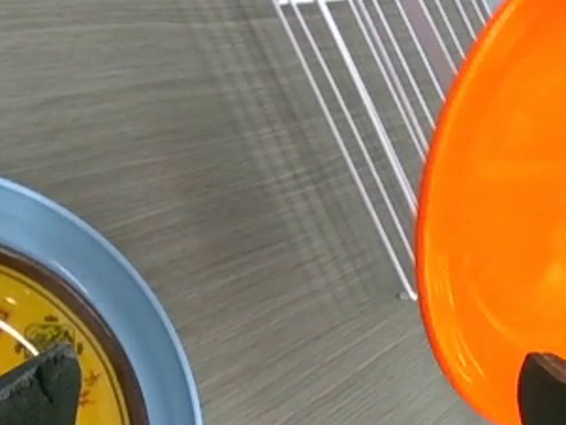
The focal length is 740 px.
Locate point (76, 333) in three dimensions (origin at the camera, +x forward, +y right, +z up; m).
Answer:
(0.282, -0.079, -0.046)

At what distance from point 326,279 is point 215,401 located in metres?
0.110

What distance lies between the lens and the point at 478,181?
0.671ft

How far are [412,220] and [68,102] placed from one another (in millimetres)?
243

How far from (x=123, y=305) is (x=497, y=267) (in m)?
0.156

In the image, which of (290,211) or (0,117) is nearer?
(0,117)

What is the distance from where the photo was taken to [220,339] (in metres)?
0.356

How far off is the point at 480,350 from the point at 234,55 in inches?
10.84

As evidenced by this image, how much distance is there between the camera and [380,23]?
0.558 meters

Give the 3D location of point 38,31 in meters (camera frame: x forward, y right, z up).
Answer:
(0.354, -0.113, 0.083)

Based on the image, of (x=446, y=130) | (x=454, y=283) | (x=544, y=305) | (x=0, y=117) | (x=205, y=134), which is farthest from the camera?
(x=205, y=134)

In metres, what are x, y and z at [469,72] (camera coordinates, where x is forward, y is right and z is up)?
(0.178, 0.045, 0.033)

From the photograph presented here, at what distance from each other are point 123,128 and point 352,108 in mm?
184

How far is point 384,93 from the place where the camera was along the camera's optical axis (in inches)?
20.82

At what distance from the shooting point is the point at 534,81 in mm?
209

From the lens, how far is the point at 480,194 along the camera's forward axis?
20.6 cm

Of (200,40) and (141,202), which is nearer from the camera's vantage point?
(141,202)

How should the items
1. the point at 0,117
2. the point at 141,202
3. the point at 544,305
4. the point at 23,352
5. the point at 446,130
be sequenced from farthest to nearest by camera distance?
the point at 141,202 > the point at 0,117 > the point at 23,352 > the point at 544,305 > the point at 446,130

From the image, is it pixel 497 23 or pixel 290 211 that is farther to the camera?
pixel 290 211

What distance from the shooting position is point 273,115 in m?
0.443

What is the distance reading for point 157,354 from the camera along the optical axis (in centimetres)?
30.1

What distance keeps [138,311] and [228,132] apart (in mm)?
141

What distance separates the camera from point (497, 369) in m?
0.214
